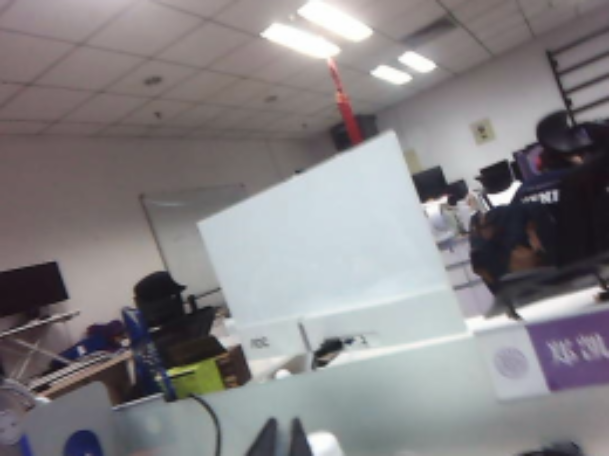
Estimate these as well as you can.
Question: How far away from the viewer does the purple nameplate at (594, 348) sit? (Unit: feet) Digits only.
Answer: 2

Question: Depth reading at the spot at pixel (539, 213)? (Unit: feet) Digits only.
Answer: 9

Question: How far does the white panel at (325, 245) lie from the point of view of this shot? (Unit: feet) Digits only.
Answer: 3

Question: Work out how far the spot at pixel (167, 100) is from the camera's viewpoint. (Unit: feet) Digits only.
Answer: 15

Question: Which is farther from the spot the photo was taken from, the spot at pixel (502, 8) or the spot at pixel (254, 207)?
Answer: spot at pixel (502, 8)

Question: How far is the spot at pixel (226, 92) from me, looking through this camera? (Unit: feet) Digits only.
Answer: 16

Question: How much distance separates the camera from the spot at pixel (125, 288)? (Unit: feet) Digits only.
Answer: 16

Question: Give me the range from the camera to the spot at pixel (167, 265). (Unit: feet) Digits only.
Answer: 18

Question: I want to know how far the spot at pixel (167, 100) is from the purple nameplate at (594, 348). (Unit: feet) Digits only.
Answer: 15

